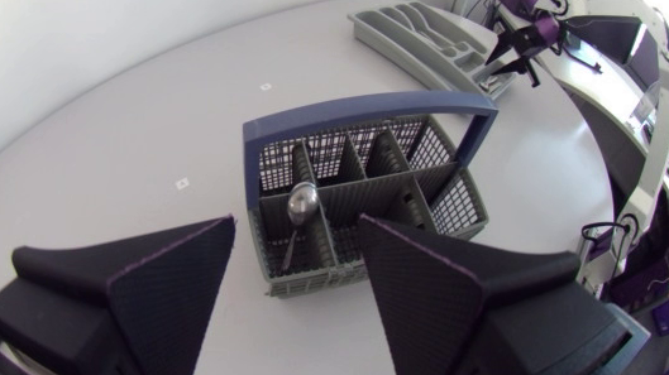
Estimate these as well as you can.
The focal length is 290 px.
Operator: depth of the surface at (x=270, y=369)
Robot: roughly 267 mm
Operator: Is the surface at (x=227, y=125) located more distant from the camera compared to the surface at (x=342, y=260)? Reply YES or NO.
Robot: YES
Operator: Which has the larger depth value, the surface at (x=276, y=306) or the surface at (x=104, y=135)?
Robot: the surface at (x=104, y=135)
